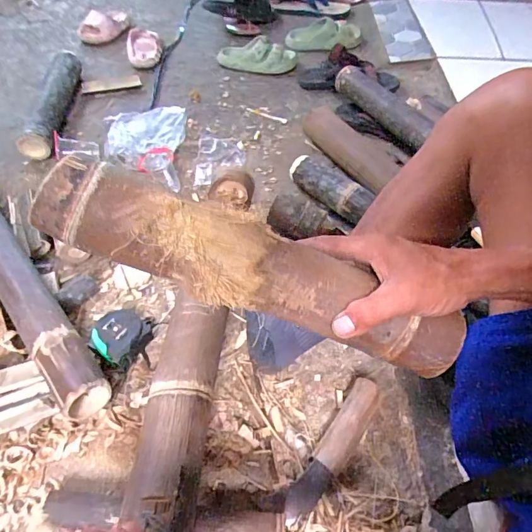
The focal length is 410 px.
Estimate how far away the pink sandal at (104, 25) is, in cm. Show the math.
Edges: (79, 26), (129, 26)
Physical size: about 14.9 cm
Size in the image = 129 - 79 = 50 px
Depth = focal length * physical size / size in the image = 410 * 14.9 / 50 = 122.2 cm
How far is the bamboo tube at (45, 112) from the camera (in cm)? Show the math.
Edges: (73, 52), (28, 158)
Physical size: about 26.8 cm
Size in the image = sqrt((73 - 28)^2 + (158 - 52)^2) = 115 px
Depth = focal length * physical size / size in the image = 410 * 26.8 / 115 = 95.5 cm
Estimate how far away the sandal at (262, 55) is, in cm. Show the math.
Edges: (221, 49), (298, 61)
Physical size: about 21.8 cm
Size in the image = sqrt((298 - 221)^2 + (61 - 49)^2) = 78 px
Depth = focal length * physical size / size in the image = 410 * 21.8 / 78 = 114.6 cm
